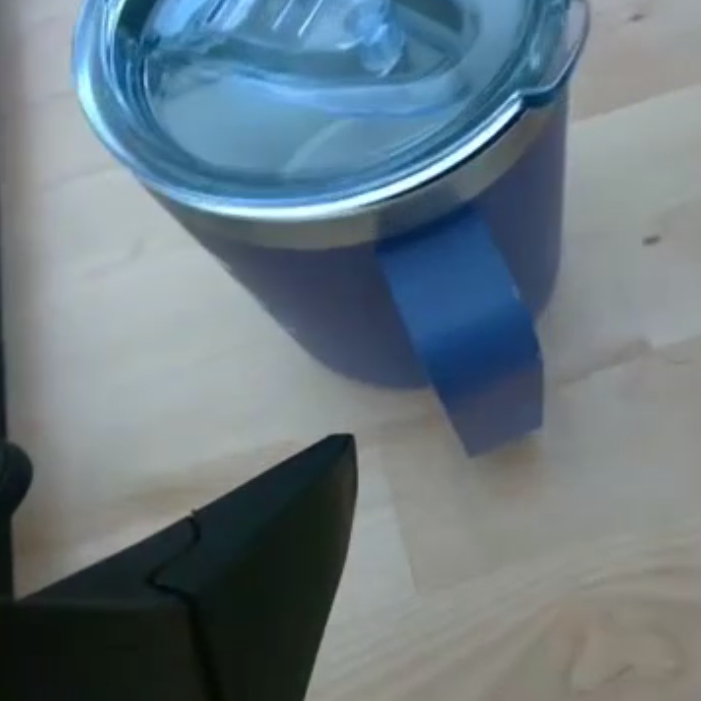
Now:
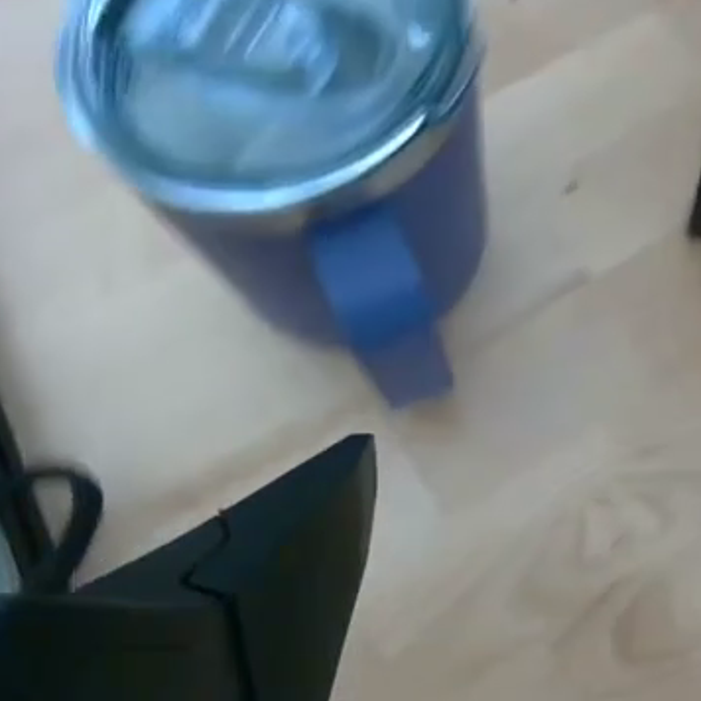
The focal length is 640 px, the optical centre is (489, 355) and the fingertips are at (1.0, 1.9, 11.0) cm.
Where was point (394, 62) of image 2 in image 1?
[478, 40]
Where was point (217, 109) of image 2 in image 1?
[262, 110]
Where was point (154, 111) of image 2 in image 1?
[187, 118]
